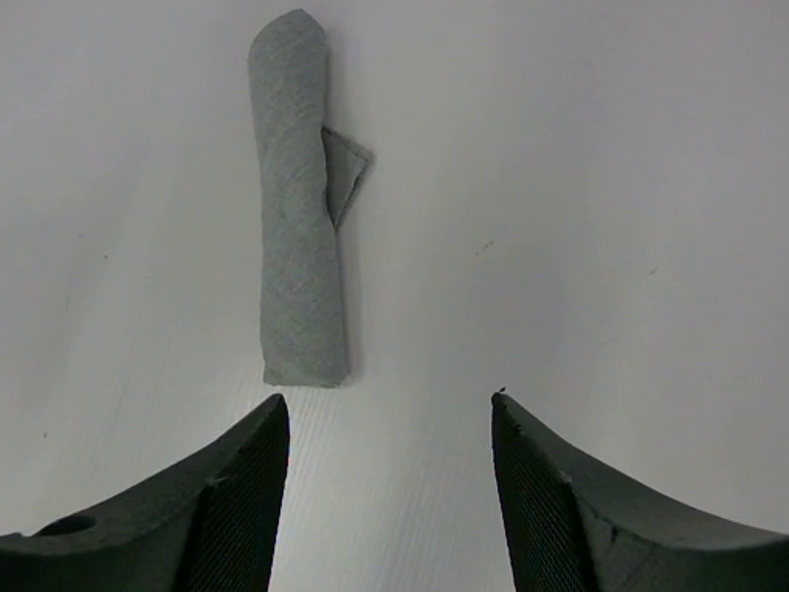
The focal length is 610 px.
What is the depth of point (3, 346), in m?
0.457
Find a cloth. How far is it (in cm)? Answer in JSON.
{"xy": [313, 166], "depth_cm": 39.5}
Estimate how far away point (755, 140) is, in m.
0.376
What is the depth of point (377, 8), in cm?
44.1
